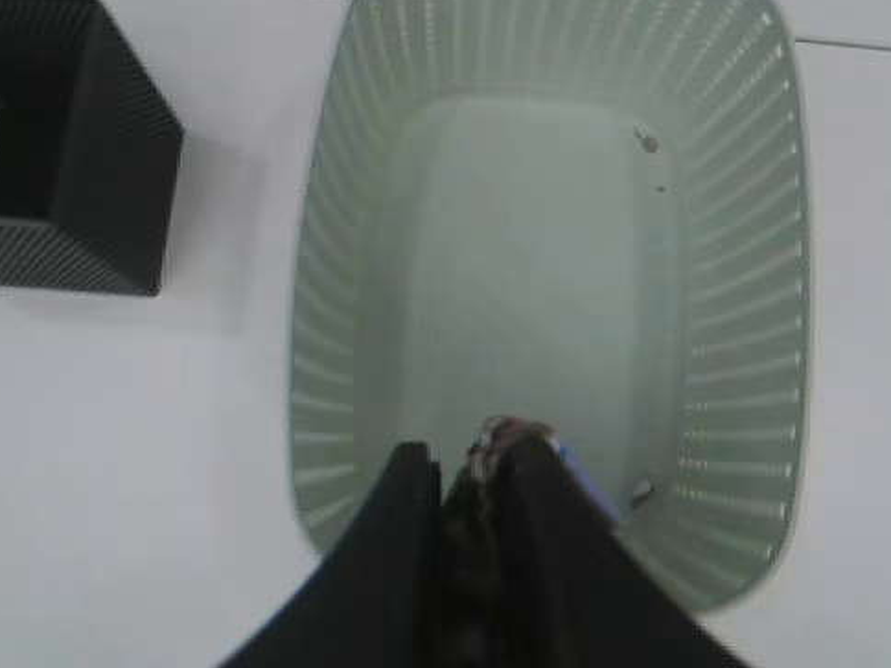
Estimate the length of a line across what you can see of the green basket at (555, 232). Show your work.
Actual span ≈ 15.8 cm
Opposite edges: (300, 234), (806, 276)
Span in pixels = √((806 − 300)² + (276 − 234)²) = 508 px
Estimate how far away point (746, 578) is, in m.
0.260
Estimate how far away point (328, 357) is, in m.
0.306
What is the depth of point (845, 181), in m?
0.382
